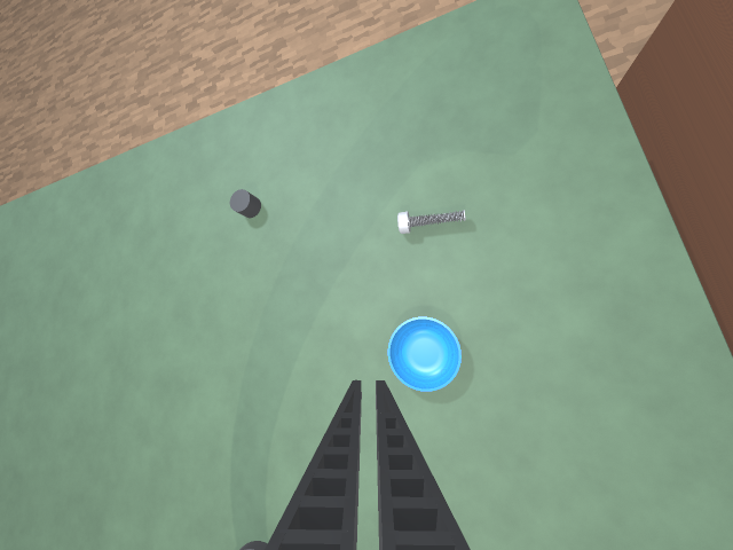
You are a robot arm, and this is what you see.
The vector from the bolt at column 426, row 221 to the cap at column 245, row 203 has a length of 295 mm.
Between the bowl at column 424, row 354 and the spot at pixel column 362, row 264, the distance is 157 mm.
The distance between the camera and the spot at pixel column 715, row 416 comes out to 321 mm.
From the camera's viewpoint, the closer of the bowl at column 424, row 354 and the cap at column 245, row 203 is the bowl.
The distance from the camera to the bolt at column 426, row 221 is 420 mm.
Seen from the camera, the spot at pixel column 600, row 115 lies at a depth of 400 mm.
